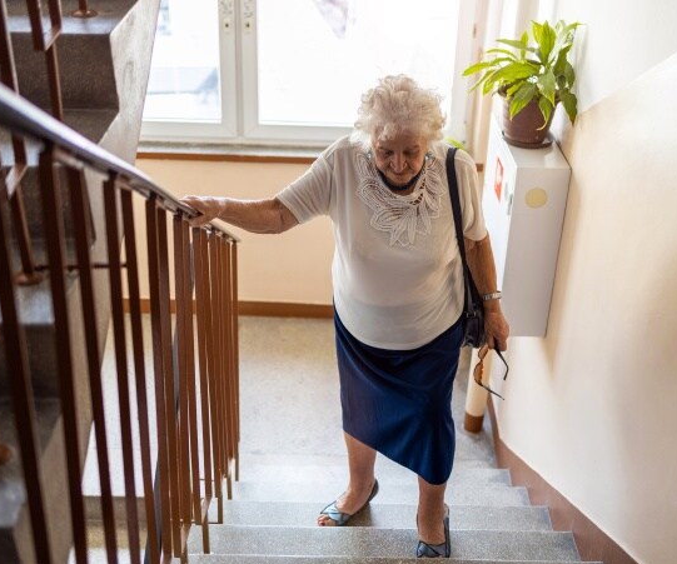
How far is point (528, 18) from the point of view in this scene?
11.1 feet

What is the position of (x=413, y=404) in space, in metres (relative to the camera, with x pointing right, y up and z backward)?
(0.22, -0.36, -2.46)

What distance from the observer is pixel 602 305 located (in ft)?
7.89

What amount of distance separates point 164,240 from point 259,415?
2.43m

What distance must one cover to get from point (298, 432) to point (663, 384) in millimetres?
2224

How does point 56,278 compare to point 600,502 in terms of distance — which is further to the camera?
point 600,502

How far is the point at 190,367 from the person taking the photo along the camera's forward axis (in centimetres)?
201

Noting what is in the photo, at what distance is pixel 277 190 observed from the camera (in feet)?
14.2

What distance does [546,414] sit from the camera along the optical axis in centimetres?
295

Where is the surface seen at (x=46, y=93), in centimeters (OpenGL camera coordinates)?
(-65, 42, -186)

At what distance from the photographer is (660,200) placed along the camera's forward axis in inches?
78.8

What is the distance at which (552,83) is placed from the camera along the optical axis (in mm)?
2574

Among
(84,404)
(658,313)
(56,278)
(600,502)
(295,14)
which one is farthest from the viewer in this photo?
(295,14)

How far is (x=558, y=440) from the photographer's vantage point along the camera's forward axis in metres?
2.81

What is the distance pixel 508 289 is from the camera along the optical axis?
9.56ft

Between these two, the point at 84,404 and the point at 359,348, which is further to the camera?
the point at 359,348

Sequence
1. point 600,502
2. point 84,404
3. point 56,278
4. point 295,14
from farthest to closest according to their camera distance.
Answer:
point 295,14 > point 600,502 > point 84,404 > point 56,278

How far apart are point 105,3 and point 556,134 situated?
62.7 inches

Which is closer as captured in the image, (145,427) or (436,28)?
(145,427)

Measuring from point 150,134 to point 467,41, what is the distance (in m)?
1.72

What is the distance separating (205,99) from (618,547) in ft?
10.2

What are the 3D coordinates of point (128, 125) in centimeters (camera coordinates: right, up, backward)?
(-51, 38, -200)

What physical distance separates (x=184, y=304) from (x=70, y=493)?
2.36 ft
